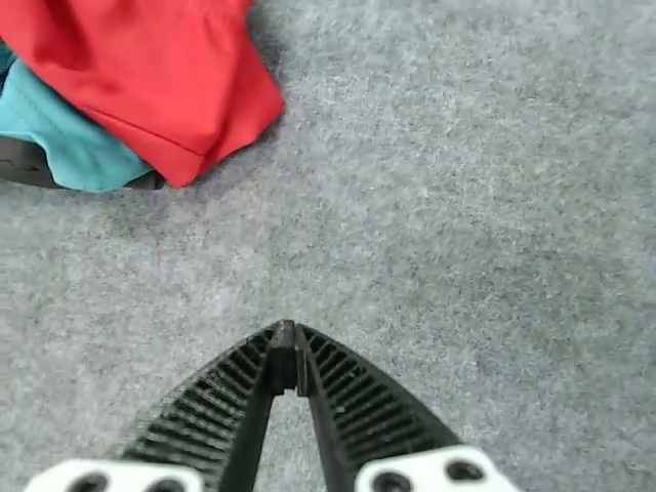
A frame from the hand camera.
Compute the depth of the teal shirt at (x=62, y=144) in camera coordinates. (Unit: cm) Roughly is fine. 17
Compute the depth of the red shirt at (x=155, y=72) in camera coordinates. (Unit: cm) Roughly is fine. 18
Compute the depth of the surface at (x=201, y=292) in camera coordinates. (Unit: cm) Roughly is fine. 21
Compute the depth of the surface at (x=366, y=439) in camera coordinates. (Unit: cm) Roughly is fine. 8
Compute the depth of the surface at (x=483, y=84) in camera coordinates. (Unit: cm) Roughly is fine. 20
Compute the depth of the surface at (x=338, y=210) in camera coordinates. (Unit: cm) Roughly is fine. 20
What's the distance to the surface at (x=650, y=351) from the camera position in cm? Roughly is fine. 19
